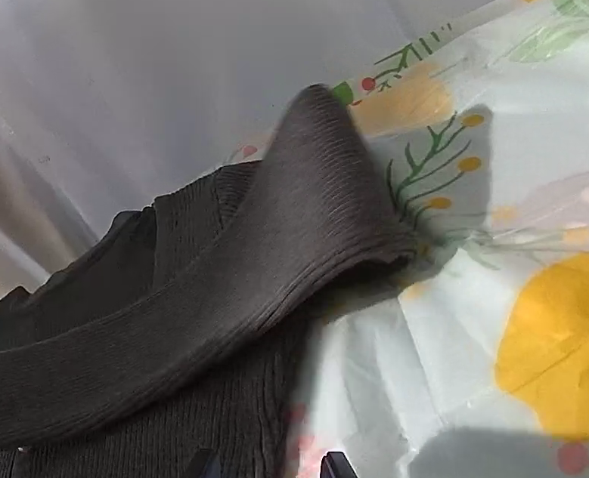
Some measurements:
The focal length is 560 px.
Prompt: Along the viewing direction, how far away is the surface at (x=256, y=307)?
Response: 9.7 inches

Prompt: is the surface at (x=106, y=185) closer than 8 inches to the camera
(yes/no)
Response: no

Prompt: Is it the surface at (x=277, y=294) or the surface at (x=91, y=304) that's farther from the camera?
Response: the surface at (x=91, y=304)

